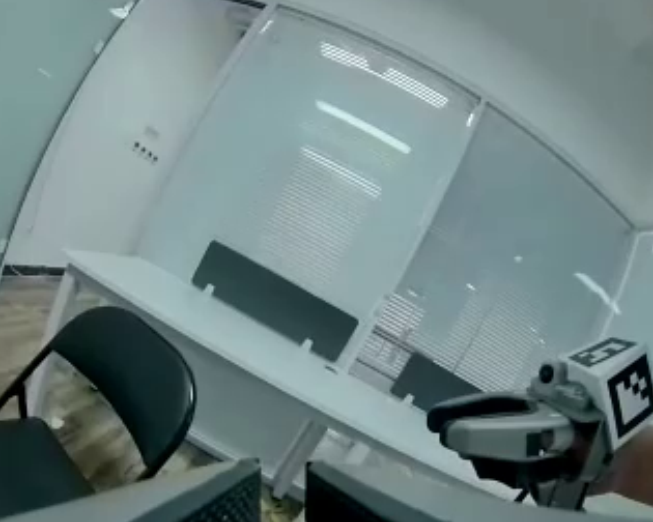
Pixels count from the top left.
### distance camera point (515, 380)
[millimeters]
1511 mm

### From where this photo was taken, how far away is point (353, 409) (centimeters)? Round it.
98 cm

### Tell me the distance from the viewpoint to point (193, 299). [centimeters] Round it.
120 cm

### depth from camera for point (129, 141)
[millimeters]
2564 mm

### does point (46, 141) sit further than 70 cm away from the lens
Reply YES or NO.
YES

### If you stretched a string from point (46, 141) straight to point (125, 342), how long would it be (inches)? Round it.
72 in

